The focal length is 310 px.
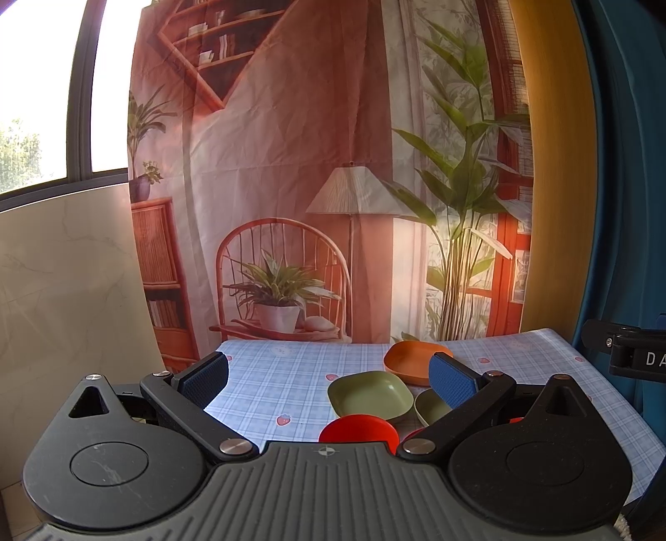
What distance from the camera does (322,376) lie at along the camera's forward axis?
2.126ft

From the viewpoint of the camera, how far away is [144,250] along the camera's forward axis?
3.051 feet

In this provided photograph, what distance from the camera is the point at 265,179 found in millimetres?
791

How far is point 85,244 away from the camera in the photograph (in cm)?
87.4

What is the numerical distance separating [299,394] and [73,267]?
36.49 inches

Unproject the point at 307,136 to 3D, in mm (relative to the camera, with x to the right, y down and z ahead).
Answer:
(-49, -367, 736)

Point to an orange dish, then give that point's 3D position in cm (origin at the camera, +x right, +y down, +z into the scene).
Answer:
(406,360), at (18.1, 18.3, 68.5)

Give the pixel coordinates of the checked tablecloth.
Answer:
(275, 383)

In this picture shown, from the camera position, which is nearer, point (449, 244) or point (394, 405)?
point (394, 405)

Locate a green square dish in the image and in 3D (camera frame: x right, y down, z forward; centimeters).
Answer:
(368,395), at (7.9, 22.1, 57.2)

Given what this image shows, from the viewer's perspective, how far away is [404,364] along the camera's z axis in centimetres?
67.2

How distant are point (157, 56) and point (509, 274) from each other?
1275 mm

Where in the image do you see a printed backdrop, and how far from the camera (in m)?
(291,187), 0.785 m

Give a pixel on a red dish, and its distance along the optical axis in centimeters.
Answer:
(358, 430), 45.0 centimeters

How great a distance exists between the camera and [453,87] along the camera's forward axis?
63.0 cm

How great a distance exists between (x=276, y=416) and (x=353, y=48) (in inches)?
34.17

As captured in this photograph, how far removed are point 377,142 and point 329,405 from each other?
1.995 feet

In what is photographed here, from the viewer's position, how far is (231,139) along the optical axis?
77.2cm

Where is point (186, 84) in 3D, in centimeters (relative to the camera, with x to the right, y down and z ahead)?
(-42.5, -59.4, 73.6)

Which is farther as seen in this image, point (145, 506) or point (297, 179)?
point (297, 179)

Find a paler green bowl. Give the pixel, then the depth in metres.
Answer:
(428, 409), 0.508 metres

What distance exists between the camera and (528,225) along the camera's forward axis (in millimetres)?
696

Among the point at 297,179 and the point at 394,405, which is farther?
the point at 297,179
